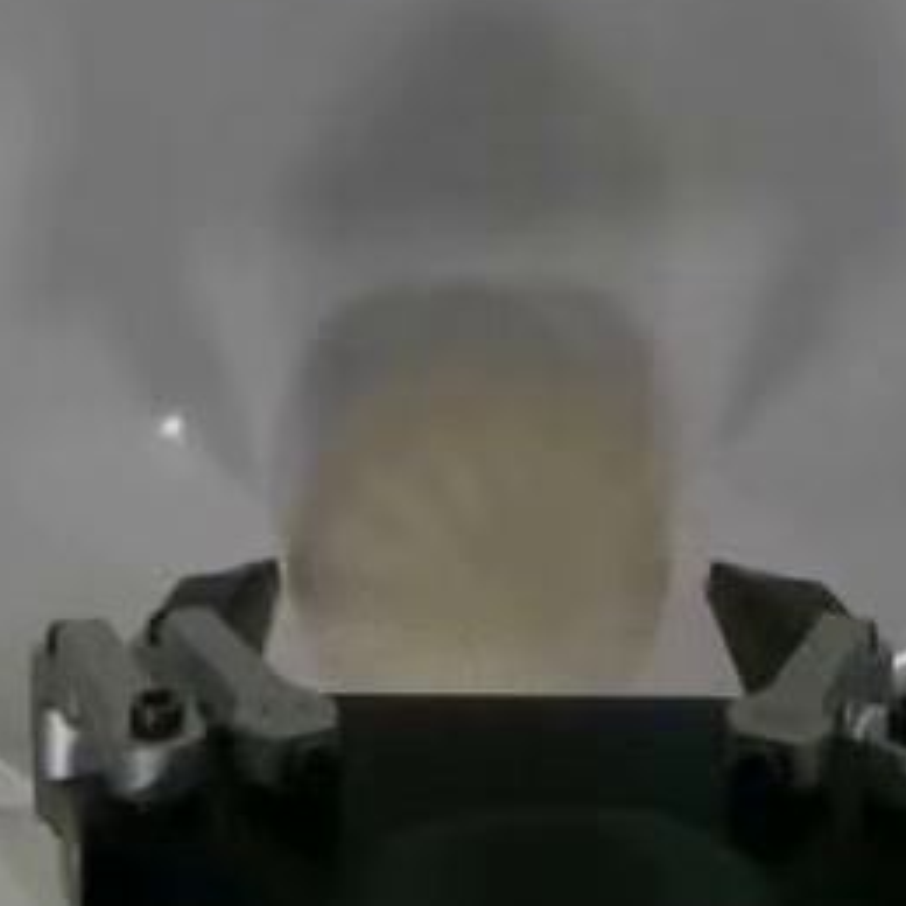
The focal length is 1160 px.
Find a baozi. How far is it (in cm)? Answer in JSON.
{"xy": [477, 491], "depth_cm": 25.6}
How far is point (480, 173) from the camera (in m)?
0.251
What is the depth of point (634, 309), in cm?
25.7
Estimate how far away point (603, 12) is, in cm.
24.9
